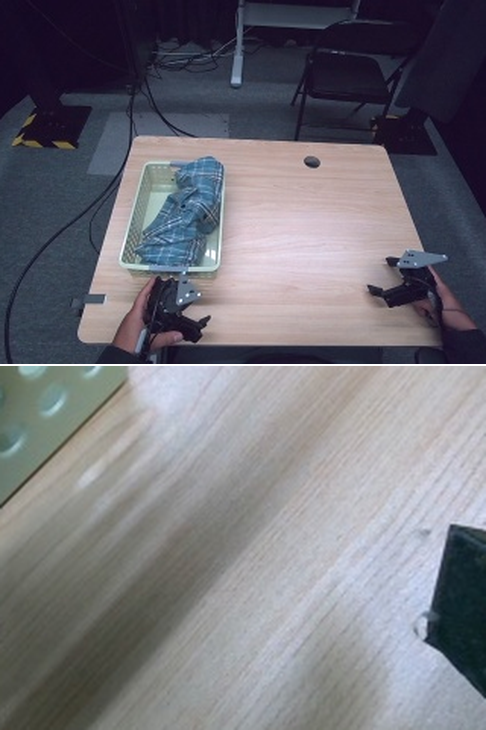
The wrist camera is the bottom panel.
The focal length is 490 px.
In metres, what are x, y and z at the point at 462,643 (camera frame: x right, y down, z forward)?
(0.037, 0.017, 0.092)

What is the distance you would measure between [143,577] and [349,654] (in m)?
0.06

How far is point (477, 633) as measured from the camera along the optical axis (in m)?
0.09

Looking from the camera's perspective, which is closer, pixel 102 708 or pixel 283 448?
pixel 102 708

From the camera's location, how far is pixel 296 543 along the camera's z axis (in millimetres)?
136

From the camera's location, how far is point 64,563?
128mm

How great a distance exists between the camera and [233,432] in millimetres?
145

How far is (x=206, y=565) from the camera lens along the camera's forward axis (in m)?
0.13

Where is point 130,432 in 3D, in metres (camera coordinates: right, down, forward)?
(-0.034, -0.034, 0.142)

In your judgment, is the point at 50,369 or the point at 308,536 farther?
the point at 308,536

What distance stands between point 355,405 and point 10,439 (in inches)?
3.87

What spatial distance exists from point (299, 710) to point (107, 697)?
0.05 meters

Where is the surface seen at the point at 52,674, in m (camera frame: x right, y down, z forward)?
(-0.048, 0.032, 0.120)

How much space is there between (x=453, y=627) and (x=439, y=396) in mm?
86

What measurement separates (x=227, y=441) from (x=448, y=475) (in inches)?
2.44

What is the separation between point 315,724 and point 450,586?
0.05m

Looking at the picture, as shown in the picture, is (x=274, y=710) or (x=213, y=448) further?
(x=213, y=448)

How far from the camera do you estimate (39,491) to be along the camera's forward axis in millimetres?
134

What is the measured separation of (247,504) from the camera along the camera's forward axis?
0.453ft

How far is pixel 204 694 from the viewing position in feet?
0.40

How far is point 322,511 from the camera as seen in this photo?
14.0cm
